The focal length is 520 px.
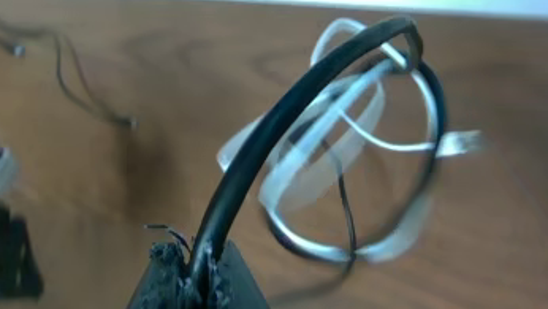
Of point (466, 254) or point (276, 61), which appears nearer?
point (466, 254)

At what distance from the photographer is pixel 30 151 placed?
2.149 feet

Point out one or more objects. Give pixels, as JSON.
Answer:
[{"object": "black cable", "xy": [265, 138]}, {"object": "white cable", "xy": [379, 160]}]

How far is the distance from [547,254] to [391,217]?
12.8 centimetres

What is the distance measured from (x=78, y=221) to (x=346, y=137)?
0.325m

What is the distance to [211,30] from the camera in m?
0.692

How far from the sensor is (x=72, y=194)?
24.11 inches

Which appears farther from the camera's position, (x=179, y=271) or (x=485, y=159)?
(x=485, y=159)

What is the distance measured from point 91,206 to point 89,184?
31 millimetres

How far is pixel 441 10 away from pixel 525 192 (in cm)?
23.5

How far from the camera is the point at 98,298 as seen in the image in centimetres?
54.8

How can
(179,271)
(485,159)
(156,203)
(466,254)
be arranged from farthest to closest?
1. (156,203)
2. (485,159)
3. (466,254)
4. (179,271)

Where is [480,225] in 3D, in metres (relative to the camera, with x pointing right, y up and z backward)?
(0.186, -0.064, -0.520)

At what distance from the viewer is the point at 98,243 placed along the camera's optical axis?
0.577 meters

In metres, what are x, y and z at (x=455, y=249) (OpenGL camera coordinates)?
(0.162, -0.085, -0.514)

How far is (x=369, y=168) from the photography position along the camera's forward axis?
1.847 feet

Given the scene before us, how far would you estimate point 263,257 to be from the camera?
0.540 metres

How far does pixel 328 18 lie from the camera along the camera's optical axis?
2.176ft
